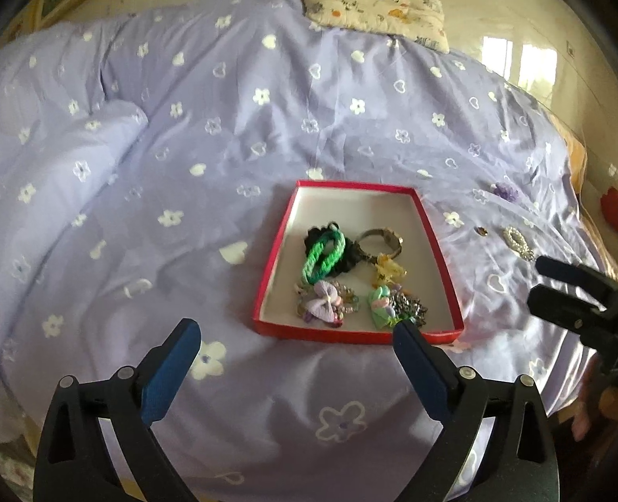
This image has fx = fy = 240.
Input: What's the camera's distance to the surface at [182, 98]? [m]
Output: 0.484 meters, roughly.
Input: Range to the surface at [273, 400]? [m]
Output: Approximately 0.166 meters.
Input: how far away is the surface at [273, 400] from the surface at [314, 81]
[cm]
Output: Roughly 61.4 centimeters.
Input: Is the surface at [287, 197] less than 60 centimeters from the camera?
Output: yes
